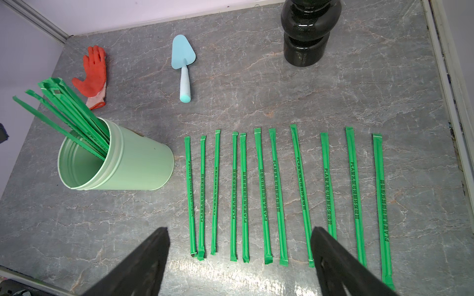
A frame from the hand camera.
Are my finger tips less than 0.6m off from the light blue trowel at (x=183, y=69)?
Yes.
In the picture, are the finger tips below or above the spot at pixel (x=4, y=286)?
Above.
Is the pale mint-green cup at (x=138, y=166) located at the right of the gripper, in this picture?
No.
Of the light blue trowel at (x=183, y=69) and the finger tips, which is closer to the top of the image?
The light blue trowel at (x=183, y=69).
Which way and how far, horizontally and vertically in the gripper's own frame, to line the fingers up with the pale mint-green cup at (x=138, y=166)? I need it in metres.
0.184 left, 0.082 down
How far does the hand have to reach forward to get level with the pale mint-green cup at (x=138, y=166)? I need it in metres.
0.191
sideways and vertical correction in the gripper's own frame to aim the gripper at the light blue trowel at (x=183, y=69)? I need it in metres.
0.149 left, 0.055 up
